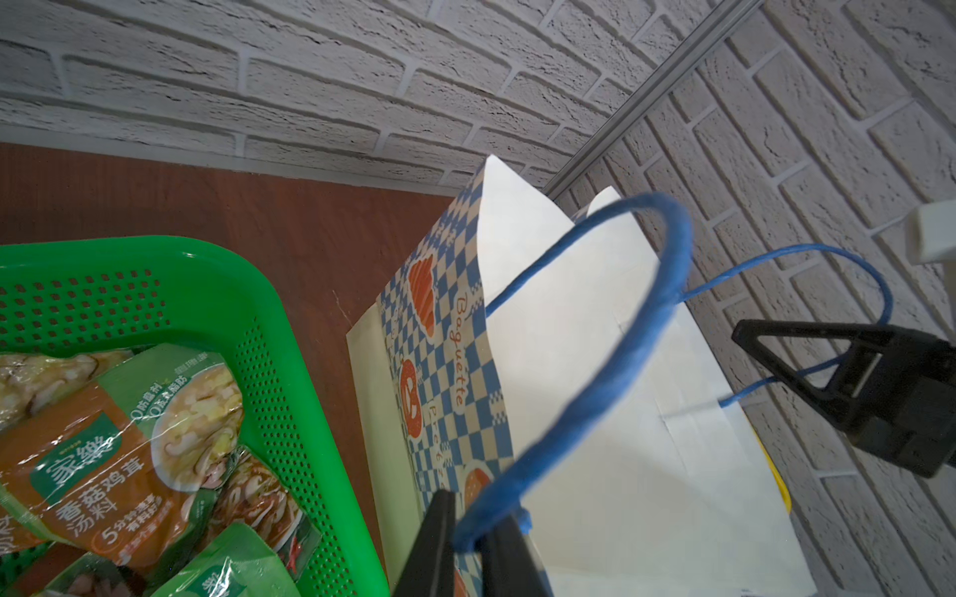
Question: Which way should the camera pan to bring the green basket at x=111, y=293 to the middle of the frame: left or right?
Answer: left

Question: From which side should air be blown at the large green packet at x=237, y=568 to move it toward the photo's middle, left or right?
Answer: left

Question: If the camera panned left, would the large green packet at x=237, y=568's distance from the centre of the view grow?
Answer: no

